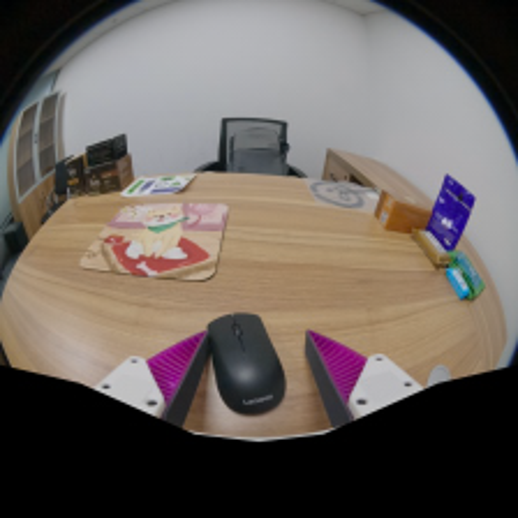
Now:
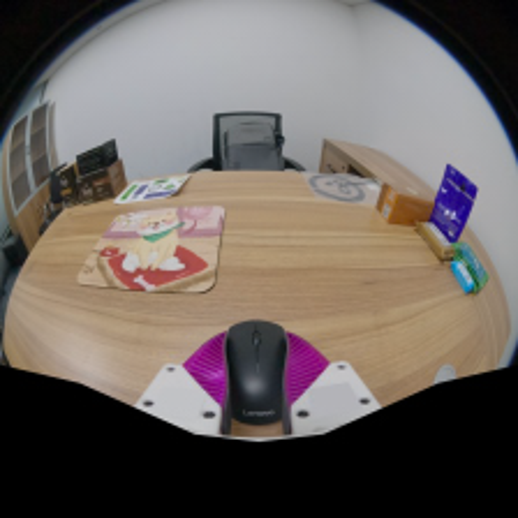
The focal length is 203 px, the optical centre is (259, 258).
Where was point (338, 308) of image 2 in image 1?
[333, 303]
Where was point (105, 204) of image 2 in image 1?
[111, 196]
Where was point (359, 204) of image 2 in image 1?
[358, 210]
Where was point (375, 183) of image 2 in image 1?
[375, 192]
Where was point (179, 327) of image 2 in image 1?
[178, 311]
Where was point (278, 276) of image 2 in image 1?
[276, 270]
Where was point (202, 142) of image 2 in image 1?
[207, 146]
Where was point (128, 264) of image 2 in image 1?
[132, 251]
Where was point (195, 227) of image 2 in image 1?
[199, 222]
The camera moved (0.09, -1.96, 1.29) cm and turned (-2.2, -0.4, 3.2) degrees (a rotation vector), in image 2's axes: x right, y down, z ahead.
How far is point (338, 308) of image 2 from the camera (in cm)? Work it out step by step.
Match in image 1: (333, 303)
Lens distortion: too large to triangulate
Estimated depth ~ 23.4 cm
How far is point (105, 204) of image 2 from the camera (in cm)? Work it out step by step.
Match in image 1: (111, 196)
Lens distortion: too large to triangulate
Estimated depth ~ 42.5 cm
